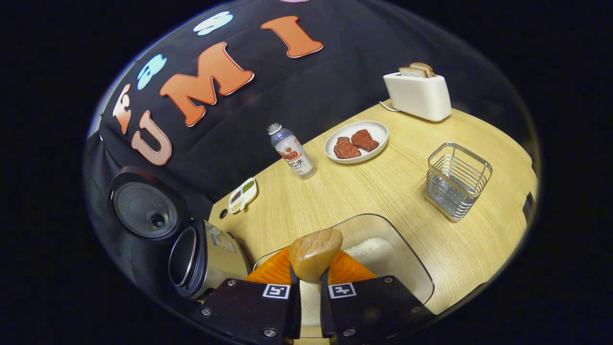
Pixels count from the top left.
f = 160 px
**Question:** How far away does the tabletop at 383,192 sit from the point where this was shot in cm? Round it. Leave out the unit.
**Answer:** 29

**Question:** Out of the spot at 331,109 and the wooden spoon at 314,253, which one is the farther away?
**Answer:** spot at 331,109

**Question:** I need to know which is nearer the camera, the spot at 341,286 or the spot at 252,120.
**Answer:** spot at 341,286

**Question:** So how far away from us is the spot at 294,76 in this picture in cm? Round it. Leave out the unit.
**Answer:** 47

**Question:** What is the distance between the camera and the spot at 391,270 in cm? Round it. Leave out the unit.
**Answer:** 16

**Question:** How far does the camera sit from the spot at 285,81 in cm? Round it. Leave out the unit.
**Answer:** 47

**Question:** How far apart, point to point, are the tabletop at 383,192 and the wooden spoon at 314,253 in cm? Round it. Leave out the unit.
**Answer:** 25

